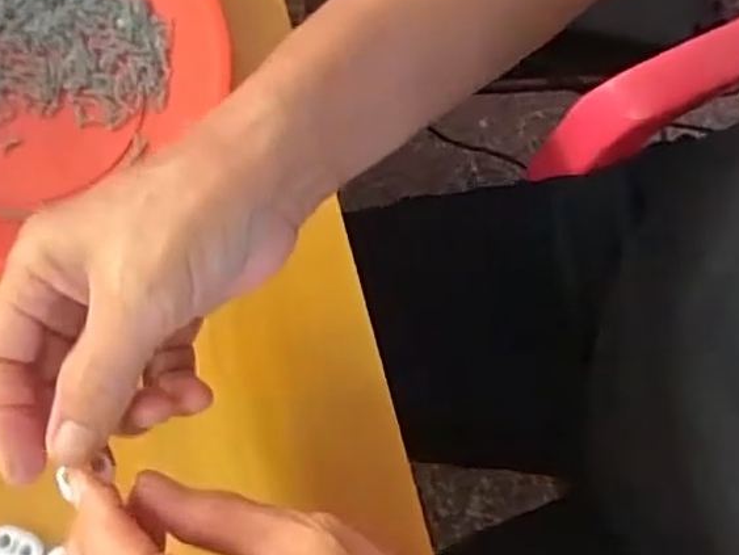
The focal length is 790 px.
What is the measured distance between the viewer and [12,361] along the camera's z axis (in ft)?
0.851

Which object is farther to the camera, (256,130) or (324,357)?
(324,357)

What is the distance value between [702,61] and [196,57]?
267 millimetres

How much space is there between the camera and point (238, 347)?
37.0 cm

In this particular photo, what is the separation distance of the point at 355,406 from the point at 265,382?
43 millimetres

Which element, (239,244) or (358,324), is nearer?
(239,244)

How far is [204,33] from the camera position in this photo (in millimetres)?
382

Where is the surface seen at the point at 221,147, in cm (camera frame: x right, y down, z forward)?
(-4.8, -4.2, 25.5)

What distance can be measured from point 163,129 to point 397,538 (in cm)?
22.1

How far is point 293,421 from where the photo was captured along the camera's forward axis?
0.367 meters

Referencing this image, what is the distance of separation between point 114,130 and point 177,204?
0.511ft

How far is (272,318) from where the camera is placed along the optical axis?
14.62 inches

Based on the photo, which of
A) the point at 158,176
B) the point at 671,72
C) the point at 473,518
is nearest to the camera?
the point at 158,176

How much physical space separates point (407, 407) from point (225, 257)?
28.8 cm

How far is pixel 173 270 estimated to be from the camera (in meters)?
0.243

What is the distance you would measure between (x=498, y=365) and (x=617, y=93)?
17.6cm

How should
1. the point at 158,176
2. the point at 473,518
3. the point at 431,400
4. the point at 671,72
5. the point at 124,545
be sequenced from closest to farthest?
the point at 124,545 < the point at 158,176 < the point at 671,72 < the point at 431,400 < the point at 473,518

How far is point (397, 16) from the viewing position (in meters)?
0.291

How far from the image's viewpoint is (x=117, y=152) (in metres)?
0.377

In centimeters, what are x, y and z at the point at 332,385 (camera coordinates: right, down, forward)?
(-1.8, 5.0, 37.0)

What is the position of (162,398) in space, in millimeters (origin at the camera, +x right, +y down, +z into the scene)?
(-71, 42, 267)

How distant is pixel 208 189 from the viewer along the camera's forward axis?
0.248 m

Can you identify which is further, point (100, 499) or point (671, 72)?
point (671, 72)
